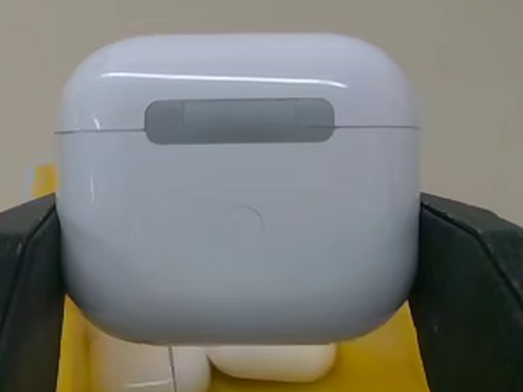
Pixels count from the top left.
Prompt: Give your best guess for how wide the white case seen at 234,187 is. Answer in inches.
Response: About 1.9 in.

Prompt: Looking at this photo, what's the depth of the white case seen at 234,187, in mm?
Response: About 85 mm.

